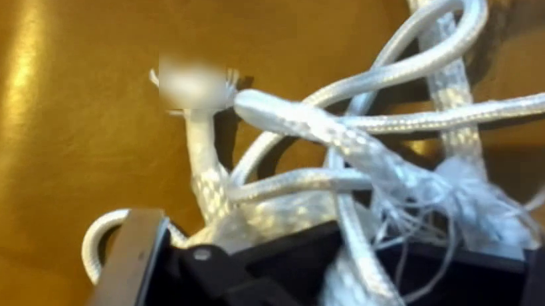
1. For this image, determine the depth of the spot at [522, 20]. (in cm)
approx. 18.7 cm
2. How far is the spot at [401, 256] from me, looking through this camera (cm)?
approx. 13.4 cm
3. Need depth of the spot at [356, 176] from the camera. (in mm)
approx. 148 mm
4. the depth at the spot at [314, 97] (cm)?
approx. 18.7 cm
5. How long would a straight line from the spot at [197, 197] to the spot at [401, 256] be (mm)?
approx. 87 mm
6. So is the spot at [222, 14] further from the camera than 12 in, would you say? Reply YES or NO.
NO
